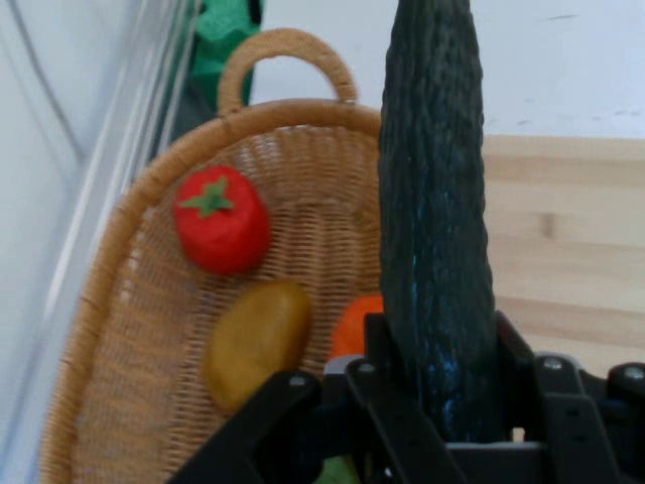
Please compare the basket seen at (131, 301) and the cucumber seen at (434, 221) and say which is nearer to the camera. Return JSON.
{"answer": "cucumber"}
Estimate the true distance between the tomato seen at (220, 219) and the cucumber seen at (434, 221). (Unit: cm) Return JSON.
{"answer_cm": 28.2}
Do you think the orange vegetable seen at (356, 325) or the point at (341, 166) is closer to the camera? Return JSON.
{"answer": "orange vegetable seen at (356, 325)"}
Tell me how far into the scene the potato seen at (258, 340) sits, measured from the camera. (Unit: cm) Return JSON.
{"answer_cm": 37.6}
